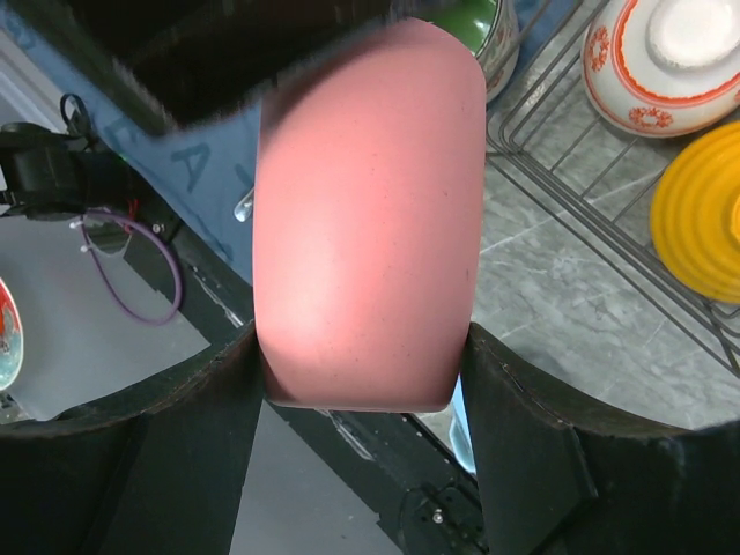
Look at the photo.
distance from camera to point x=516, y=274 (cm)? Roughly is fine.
around 40 centimeters

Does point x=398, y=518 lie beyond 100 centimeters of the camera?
no

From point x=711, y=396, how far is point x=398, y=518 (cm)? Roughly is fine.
around 32 centimeters

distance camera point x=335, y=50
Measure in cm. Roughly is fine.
around 12 centimeters

